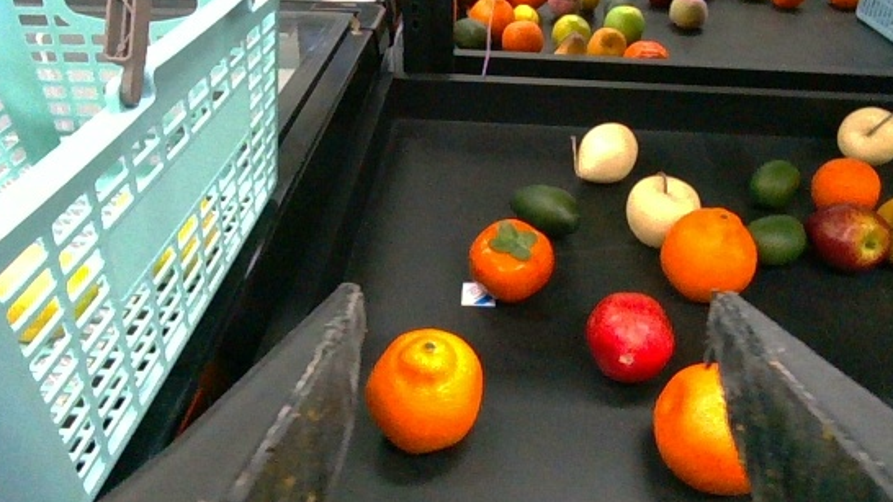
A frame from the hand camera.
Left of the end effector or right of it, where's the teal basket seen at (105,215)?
Going by the photo, left.
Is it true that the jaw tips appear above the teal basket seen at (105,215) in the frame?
Nope.
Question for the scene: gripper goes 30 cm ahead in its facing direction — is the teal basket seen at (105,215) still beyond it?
nope
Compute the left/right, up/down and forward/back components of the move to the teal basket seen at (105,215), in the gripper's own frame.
Shift 17.6 cm left, 9.4 cm down and 16.7 cm forward.
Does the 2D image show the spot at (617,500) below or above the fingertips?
The spot at (617,500) appears below the fingertips in the 2D image.
